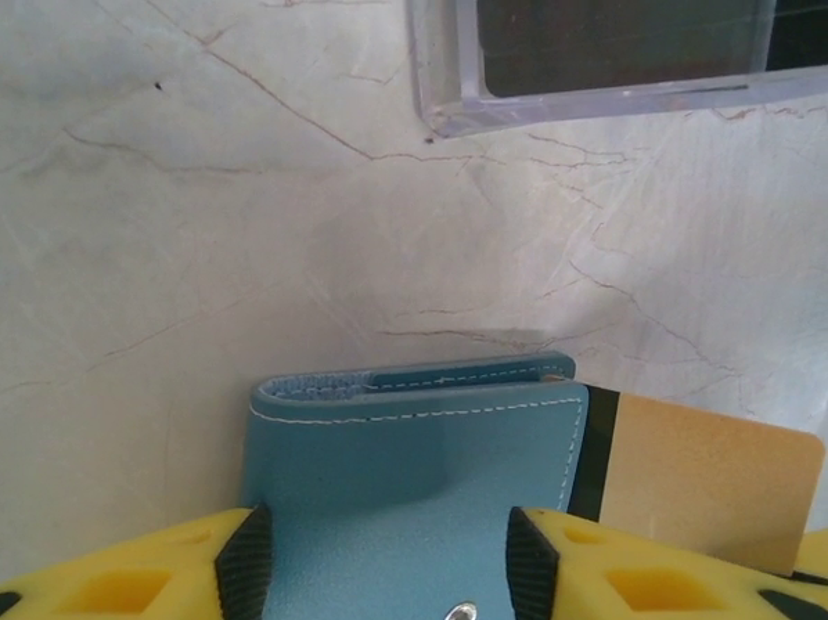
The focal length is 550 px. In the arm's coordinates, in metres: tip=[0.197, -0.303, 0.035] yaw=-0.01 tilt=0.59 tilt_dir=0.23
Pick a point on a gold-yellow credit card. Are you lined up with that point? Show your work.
Gold-yellow credit card: at (702, 475)
Going straight down, the gripper lands at: (371, 520)
Offset right in the image ≈ 0.062 m
Offset up in the image ≈ 0.001 m
Image right, in the arm's axes = (cos(yaw), sin(yaw)) = (cos(-0.01), sin(-0.01)) = (1.000, -0.010)
Image up, in the arm's axes = (-sin(yaw), cos(yaw)) = (0.010, 1.000)
Move = offset right · image right + offset up · image up = 0.062 · (1.000, -0.010) + 0.001 · (0.010, 1.000) = (0.062, 0.000) m
Goal = tip + move = (0.197, -0.303) + (0.062, 0.000) = (0.259, -0.303) m
Length of the move = √(0.062² + 0.000²) = 0.062 m
Lined up (within 0.02 m)? 0.062 ≥ 0.02, so no
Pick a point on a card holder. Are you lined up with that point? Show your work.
Card holder: at (418, 454)
Going straight down, the gripper lands at: (371, 520)
Offset right in the image ≈ 0.009 m
Offset up in the image ≈ 0.011 m
Image right, in the arm's axes = (cos(yaw), sin(yaw)) = (cos(-0.01), sin(-0.01)) = (1.000, -0.010)
Image up, in the arm's axes = (-sin(yaw), cos(yaw)) = (0.010, 1.000)
Move = offset right · image right + offset up · image up = 0.009 · (1.000, -0.010) + 0.011 · (0.010, 1.000) = (0.009, 0.011) m
Goal = tip + move = (0.197, -0.303) + (0.009, 0.011) = (0.206, -0.292) m
Length of the move = √(0.009² + 0.011²) = 0.014 m
Lined up (within 0.02 m)? 0.014 < 0.02, so yes
